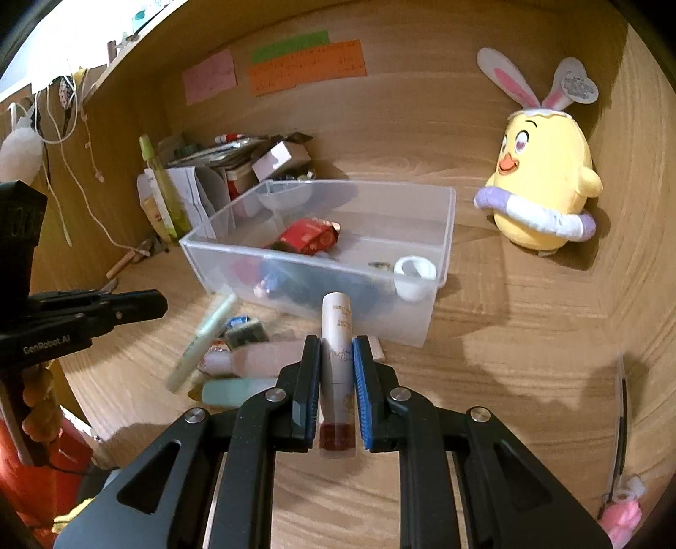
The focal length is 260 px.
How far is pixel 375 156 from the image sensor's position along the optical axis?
0.386 m

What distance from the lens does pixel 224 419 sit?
7.0cm

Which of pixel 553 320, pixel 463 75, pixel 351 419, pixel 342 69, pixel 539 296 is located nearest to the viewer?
pixel 351 419

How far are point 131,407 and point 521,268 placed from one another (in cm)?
44.3

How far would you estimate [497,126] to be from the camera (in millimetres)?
277

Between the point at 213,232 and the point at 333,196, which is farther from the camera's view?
the point at 333,196

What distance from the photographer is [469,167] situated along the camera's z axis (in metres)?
0.339

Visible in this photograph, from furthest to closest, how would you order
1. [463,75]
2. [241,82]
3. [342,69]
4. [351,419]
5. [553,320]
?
[241,82]
[342,69]
[463,75]
[553,320]
[351,419]

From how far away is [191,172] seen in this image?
1.072 ft

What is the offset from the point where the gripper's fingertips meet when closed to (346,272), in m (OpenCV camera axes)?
(0.008, -0.042, 0.043)

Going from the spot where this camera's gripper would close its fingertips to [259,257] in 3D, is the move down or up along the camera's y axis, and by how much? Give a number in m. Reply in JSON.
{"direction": "up", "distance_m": 0.055}

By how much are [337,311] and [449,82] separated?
1.201ft

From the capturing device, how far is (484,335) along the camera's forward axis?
0.627 ft

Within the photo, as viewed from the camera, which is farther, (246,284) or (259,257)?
(246,284)

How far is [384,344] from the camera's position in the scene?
0.206 meters

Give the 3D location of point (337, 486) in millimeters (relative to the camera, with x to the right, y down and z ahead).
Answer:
(3, 128, 125)

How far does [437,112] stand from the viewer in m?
0.304

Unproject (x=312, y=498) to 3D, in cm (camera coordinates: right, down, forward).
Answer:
(-1.3, 13.5, 12.0)

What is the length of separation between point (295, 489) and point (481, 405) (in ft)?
0.451

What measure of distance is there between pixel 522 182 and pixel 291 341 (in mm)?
275

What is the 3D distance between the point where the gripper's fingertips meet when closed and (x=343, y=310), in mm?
22

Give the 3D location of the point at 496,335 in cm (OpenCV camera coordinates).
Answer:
(13.9, 4.7, 18.7)

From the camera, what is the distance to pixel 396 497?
11.3 centimetres

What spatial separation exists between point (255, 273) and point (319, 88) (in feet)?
1.068

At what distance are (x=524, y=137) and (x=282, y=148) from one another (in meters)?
0.333

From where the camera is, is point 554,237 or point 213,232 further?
point 213,232

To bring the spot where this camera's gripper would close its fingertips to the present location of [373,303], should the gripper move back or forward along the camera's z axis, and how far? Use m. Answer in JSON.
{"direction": "forward", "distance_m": 0.055}
